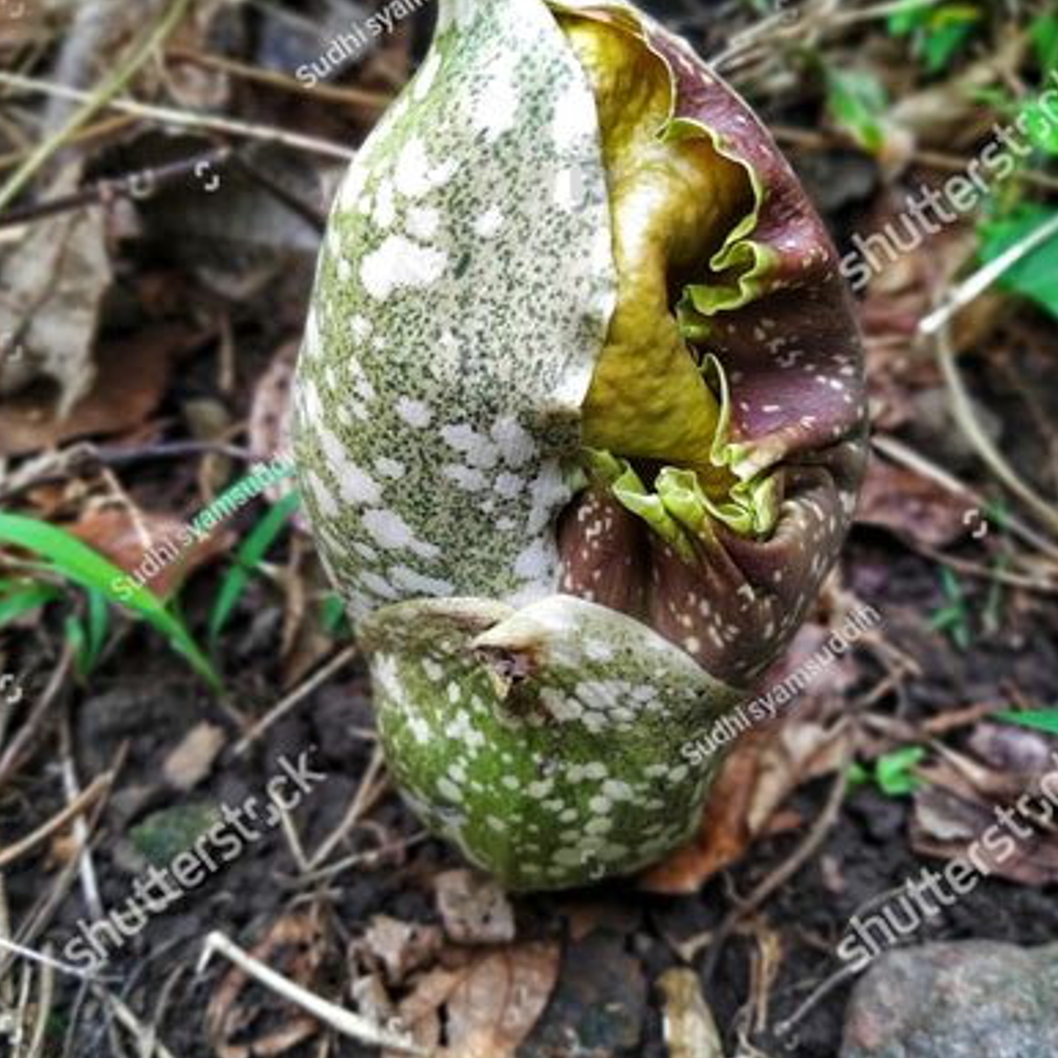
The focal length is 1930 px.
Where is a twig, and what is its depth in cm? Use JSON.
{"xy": [308, 999], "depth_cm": 52.5}
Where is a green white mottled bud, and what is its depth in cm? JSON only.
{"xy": [566, 412], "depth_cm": 41.9}
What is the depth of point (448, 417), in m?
0.432
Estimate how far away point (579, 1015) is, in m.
0.525
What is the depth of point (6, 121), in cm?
67.7
